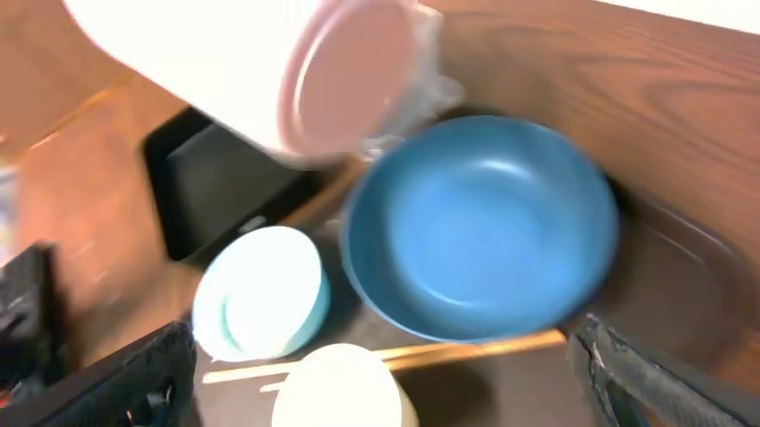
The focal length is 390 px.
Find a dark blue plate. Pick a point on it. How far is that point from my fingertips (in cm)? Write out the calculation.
Where the fingertips would meet: at (375, 353), depth ≈ 9.5 cm
Dark blue plate: at (481, 227), depth ≈ 33.7 cm
Ahead = object depth − fingertip depth = 33.7 − 9.5 = 24.2 cm
Right of the fingertips ≈ 9.2 cm
Down from the fingertips ≈ -2.1 cm
Distance = √(ahead² + right² + down²) = √(24.2² + 9.2² + (-2.1)²) = 26.0 cm
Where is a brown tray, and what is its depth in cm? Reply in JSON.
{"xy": [673, 297], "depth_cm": 26.2}
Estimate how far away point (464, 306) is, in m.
0.305
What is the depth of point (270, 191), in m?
0.455
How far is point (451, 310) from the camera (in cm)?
30.6
